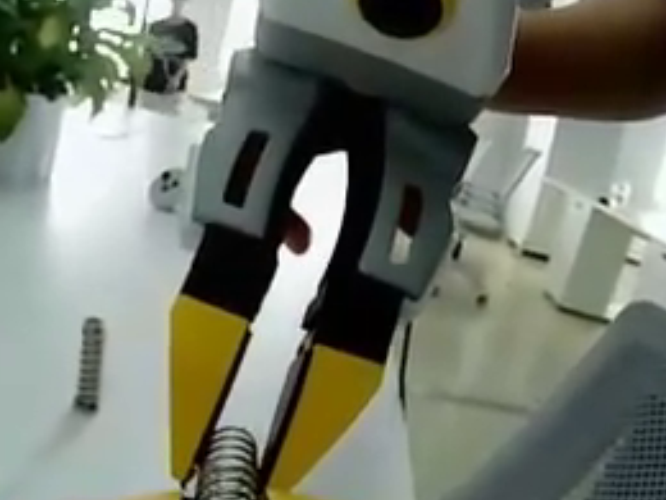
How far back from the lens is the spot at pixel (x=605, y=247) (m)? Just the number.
3.584

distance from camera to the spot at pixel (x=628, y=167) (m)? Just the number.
4.375

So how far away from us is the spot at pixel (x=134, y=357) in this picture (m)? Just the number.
0.348

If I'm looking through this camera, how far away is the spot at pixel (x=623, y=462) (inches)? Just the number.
8.3

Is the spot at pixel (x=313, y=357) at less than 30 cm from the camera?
Yes

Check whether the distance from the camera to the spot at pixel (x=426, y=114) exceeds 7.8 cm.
Yes

